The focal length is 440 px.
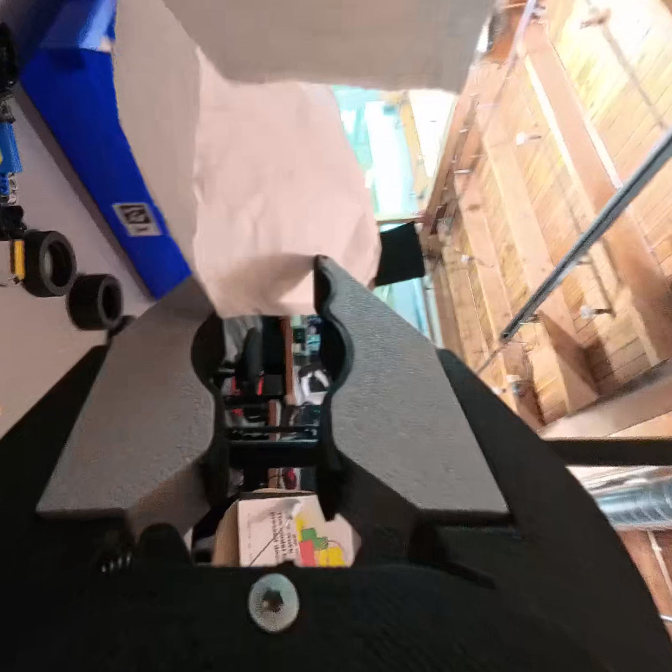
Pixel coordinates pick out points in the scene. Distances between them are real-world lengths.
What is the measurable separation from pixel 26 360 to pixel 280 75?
24.6 cm

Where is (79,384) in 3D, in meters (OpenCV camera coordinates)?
(-0.049, 0.009, 0.078)

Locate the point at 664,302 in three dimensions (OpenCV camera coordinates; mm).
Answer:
(2305, -276, 3545)

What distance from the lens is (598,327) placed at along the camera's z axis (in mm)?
4479

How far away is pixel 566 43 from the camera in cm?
451.7

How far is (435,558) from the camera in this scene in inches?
2.63

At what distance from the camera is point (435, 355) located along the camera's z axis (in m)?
0.096

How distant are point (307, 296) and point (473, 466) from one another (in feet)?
0.254

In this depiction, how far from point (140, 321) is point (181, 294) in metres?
0.014

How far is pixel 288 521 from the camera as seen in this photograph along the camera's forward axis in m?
0.407

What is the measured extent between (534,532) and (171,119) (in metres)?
0.114

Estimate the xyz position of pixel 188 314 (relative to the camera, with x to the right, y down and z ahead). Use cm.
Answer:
(-3.5, -0.5, 9.8)

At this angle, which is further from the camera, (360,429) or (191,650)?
(360,429)

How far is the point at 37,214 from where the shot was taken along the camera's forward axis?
25.5cm

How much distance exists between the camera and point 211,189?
11.3 cm

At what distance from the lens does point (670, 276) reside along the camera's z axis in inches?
141.62

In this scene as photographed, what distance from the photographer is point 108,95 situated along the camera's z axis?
0.243 meters

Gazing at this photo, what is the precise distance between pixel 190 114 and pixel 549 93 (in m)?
5.361

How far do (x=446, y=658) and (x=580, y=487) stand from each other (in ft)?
0.119
